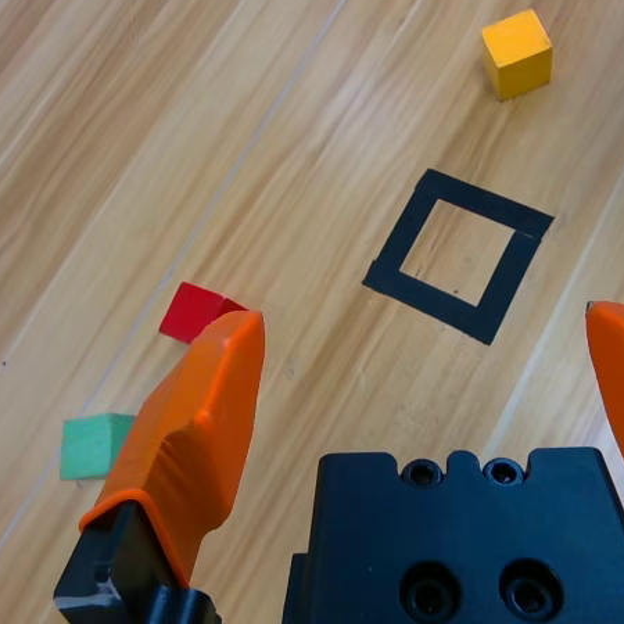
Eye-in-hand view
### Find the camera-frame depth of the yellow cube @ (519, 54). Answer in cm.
38.0 cm

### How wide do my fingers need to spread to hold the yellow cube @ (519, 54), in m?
0.046 m

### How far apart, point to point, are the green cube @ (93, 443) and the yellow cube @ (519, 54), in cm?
39.7 cm

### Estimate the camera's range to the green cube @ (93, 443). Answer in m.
0.367 m

